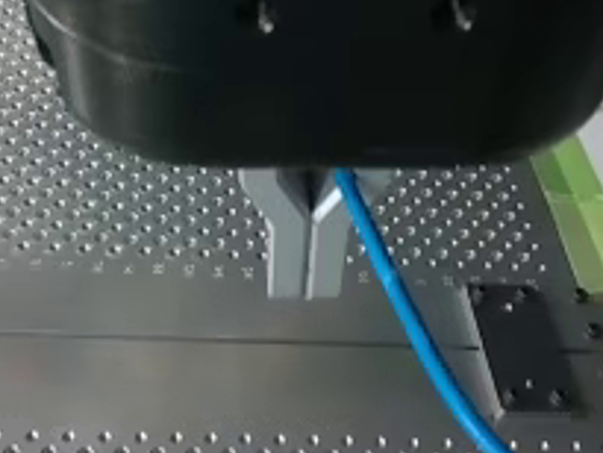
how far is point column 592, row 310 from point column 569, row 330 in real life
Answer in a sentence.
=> The actual distance between point column 569, row 330 and point column 592, row 310 is close to 0.029 meters.
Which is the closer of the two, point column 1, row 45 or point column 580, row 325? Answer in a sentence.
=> In the comparison between point column 1, row 45 and point column 580, row 325, the closer to the camera is point column 580, row 325.
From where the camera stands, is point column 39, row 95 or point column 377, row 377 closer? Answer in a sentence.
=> From the camera's viewpoint, the closer of point column 39, row 95 and point column 377, row 377 is point column 377, row 377.
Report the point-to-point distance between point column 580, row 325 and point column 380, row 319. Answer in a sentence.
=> In the real scene, point column 580, row 325 and point column 380, row 319 are separated by 0.139 meters, point to point.
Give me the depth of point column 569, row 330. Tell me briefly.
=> Point column 569, row 330 is at a depth of 0.611 meters.
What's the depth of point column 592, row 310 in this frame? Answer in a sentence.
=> From the viewpoint of this photo, point column 592, row 310 is 0.628 meters away.
